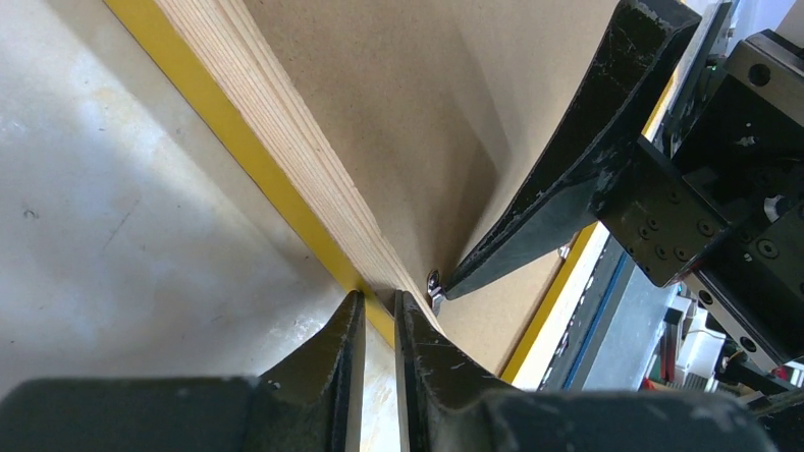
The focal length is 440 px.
Operator: How far should the end effector advance along its axis to be level with the yellow bar at pixel [172, 56]? Roughly is fine.
Robot: Approx. 1 cm
Operator: Checking alignment with the yellow bar at pixel [172, 56]: does the arm go left or right?
Robot: Left
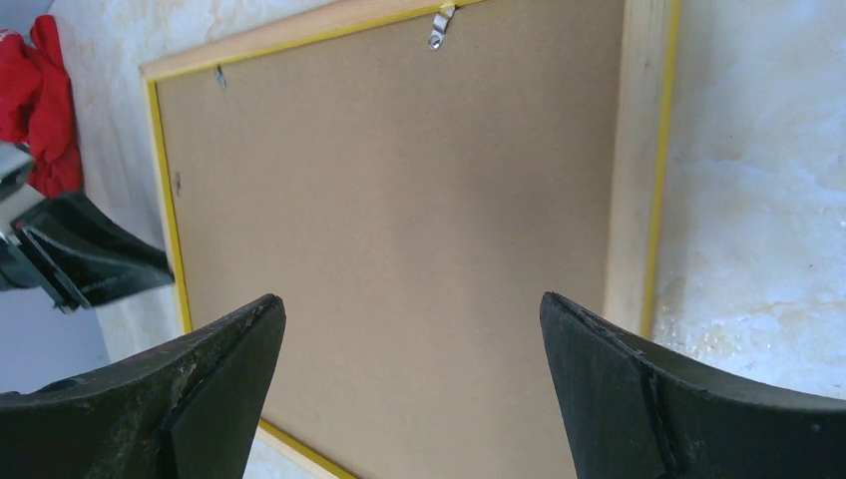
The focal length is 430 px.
Operator: How far should the end effector advance along its axis to be level with the metal clip at pixel [442, 34]? Roughly is fine.
Robot: Approx. 14 cm
Operator: Checking alignment with the metal clip at pixel [442, 34]: does the arm go left or right?
Robot: Right
